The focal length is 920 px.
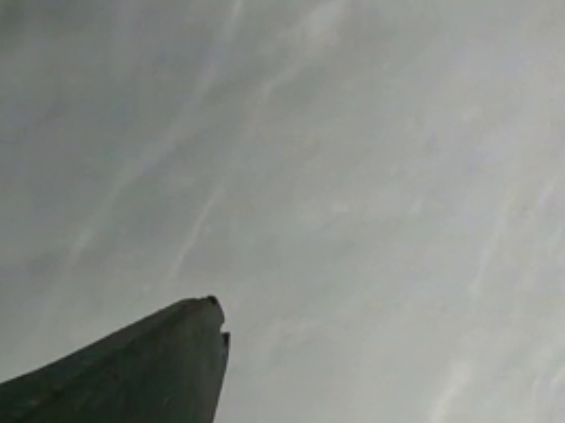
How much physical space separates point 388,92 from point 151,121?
79 millimetres

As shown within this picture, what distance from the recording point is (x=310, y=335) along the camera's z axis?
0.997 ft

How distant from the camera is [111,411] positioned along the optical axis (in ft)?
0.387

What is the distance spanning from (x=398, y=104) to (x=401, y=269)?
0.065 meters

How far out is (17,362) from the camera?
241 mm

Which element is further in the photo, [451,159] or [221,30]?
[451,159]

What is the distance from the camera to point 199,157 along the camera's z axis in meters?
0.248

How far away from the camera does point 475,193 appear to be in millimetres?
329

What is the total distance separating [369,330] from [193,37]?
0.443ft

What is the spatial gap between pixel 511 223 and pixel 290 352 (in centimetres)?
10.7

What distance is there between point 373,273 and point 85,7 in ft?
0.454

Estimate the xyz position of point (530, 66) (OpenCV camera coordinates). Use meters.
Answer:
(0.088, -0.052, 0.317)

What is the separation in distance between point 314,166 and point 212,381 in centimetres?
12.8

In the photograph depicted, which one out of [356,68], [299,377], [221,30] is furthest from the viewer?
[299,377]

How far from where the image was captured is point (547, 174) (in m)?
0.354

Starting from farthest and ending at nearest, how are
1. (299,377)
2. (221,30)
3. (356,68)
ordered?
1. (299,377)
2. (356,68)
3. (221,30)

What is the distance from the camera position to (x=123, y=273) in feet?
0.818

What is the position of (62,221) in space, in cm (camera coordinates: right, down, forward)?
(-4.9, 0.2, 23.2)

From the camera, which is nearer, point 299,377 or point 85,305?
point 85,305

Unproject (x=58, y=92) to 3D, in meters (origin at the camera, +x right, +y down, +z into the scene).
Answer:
(-0.047, -0.026, 0.217)

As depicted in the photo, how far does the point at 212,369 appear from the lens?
15.5cm

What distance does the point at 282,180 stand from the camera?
0.269 metres

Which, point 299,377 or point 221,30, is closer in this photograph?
point 221,30
